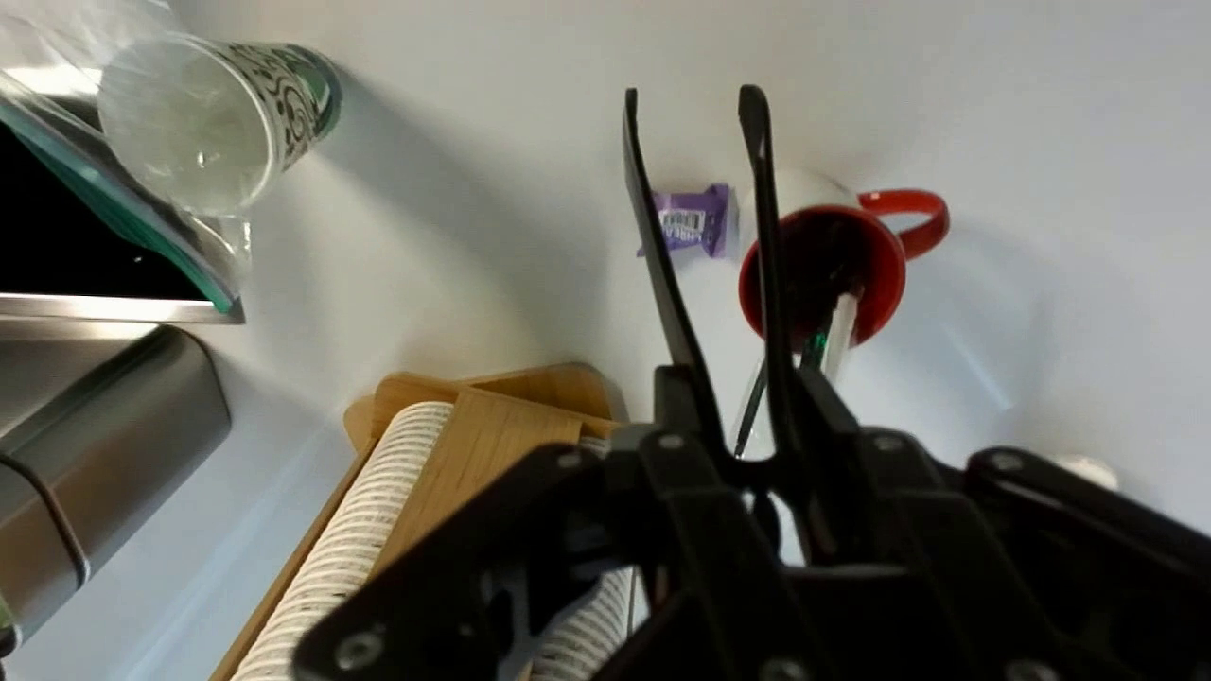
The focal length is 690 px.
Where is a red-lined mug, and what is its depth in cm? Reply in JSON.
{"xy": [919, 237], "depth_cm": 38.5}
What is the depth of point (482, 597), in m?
0.091
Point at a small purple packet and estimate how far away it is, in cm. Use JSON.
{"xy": [695, 216], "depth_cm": 45.6}
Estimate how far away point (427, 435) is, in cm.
48.8
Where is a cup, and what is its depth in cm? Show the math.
Pixel: (216, 110)
Edges: (208, 215), (224, 43)
Span in the image = √((224 - 208)² + (215 - 43)²) = 173 px
True span ≈ 8.7 cm
Distance = focal length × true span / span in the image = 690 × 8.7 / 173 = 34.7 cm
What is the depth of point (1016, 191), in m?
0.451
